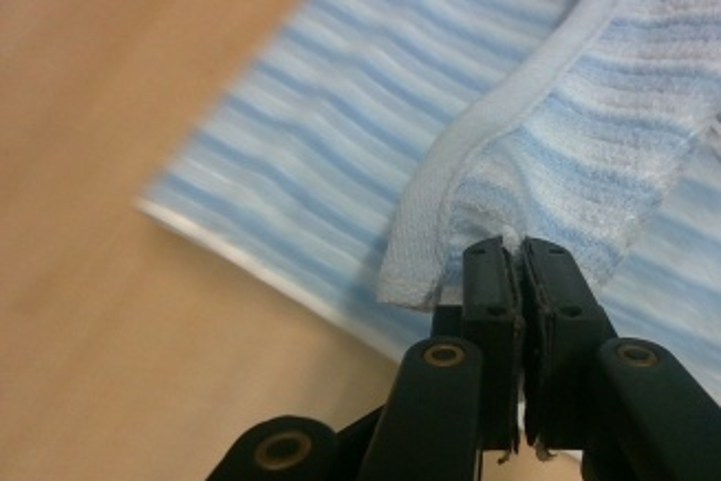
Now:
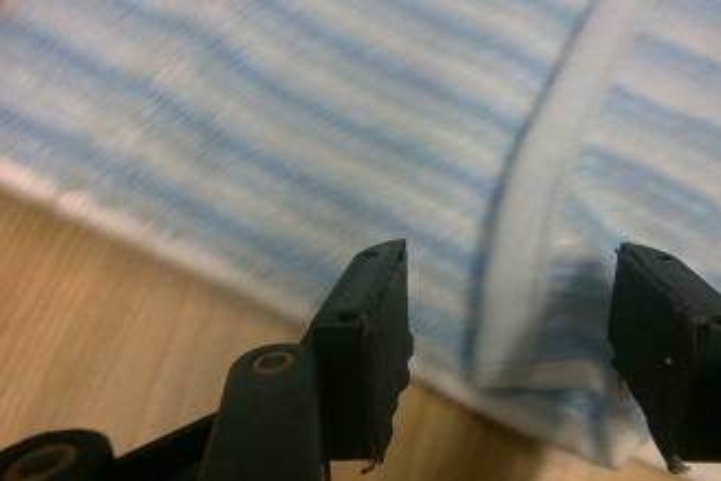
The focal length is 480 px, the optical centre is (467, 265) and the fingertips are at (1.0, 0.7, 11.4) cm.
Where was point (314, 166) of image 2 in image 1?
[371, 224]
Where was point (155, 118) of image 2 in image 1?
[272, 188]
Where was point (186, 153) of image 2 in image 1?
[289, 213]
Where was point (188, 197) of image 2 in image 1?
[286, 242]
